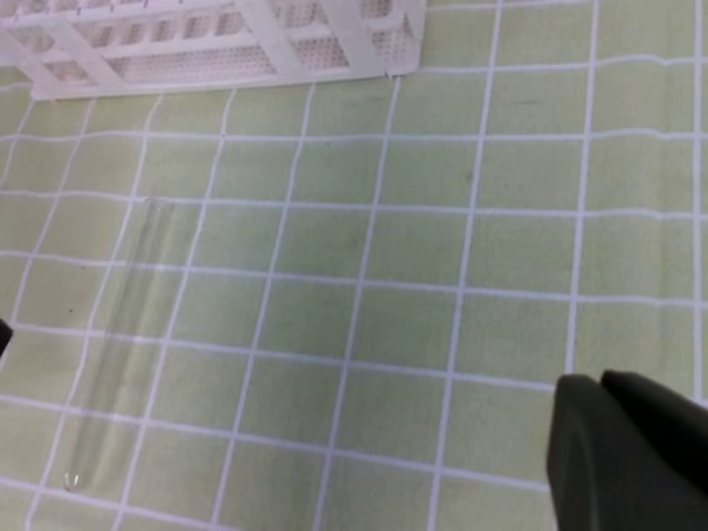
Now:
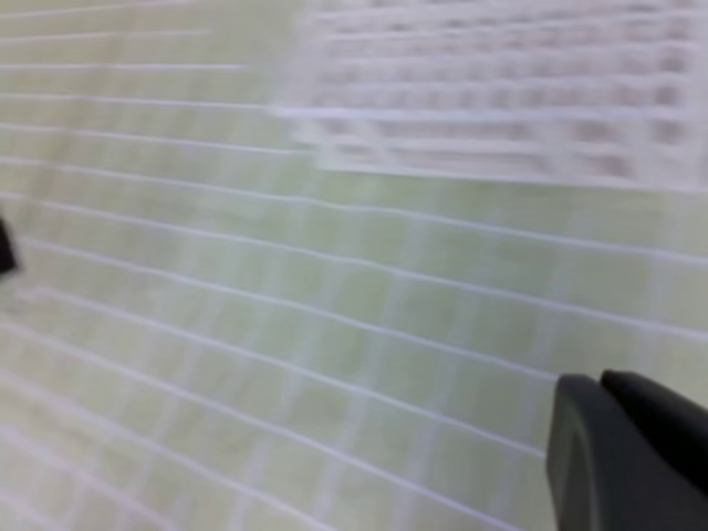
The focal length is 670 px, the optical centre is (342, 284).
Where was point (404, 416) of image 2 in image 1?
[149, 347]
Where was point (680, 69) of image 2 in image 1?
out of view
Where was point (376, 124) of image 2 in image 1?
[78, 29]
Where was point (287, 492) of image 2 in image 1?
[23, 459]
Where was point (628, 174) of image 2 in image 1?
[347, 61]
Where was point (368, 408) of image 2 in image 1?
[110, 347]
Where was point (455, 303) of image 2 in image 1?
[194, 220]
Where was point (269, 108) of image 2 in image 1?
out of view
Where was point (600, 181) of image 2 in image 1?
[324, 75]
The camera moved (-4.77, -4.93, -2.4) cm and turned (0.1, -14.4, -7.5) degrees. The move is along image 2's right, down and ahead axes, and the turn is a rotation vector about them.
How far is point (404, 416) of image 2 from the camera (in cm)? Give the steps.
Same point in image 1: (149, 347)
Lens distortion: small
With the camera's turn undone = (149, 347) rotated by (-0.1, 14.4, 7.5) degrees = (316, 332)
Shift in x = 316 - 404 = -88 px
Pixels from centre = 316 - 342 = -26 px
Depth = (focal length · move right - pixels from centre · move ahead) / shift = (670 · (-4.77) - (-26) · (-2.4)) / (-88) = (-3195.9 - 62.4) / (-88) = -3258.3 / (-88) = 37.0 cm
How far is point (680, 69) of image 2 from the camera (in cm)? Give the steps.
Same point in image 1: out of view, so can't triangulate
Estimated depth ≈ 31.3 cm
